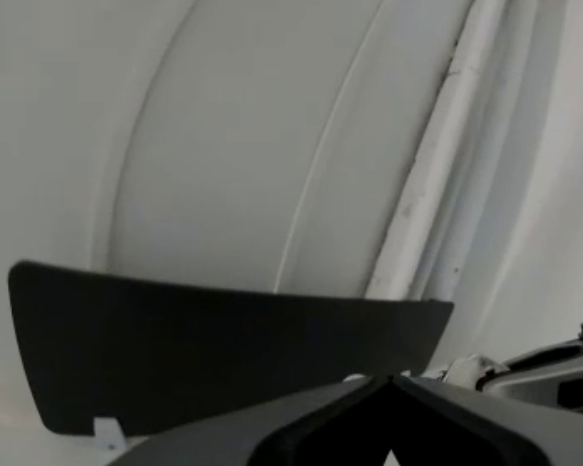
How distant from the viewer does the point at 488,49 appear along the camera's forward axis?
410 mm

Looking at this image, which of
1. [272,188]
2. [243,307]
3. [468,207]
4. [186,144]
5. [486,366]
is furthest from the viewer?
[468,207]

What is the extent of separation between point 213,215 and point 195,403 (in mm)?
269

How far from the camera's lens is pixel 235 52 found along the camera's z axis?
1.155 ft

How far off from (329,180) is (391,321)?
29.7cm

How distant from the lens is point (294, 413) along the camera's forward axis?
67 millimetres

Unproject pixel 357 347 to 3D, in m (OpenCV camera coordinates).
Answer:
(0.110, 0.210, 0.422)

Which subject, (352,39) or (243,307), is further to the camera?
(352,39)

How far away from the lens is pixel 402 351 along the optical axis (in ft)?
1.611

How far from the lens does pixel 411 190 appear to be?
20.21 inches

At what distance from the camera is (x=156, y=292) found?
273mm

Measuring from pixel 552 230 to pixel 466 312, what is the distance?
422 mm

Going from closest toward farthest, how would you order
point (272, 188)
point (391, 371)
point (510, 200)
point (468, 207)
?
point (272, 188)
point (391, 371)
point (468, 207)
point (510, 200)

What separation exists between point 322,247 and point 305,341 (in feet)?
0.646

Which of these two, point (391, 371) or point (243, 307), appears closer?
point (243, 307)

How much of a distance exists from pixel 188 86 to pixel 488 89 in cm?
73.4

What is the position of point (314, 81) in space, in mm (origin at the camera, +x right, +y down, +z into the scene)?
(24, -256, 408)

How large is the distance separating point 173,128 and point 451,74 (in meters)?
0.582

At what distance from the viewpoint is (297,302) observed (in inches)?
13.62

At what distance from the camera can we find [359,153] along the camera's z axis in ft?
1.583

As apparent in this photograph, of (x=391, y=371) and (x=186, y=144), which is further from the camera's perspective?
(x=391, y=371)

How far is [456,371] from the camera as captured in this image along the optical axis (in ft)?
0.456

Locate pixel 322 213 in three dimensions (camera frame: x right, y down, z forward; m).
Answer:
(0.057, -0.037, 0.486)
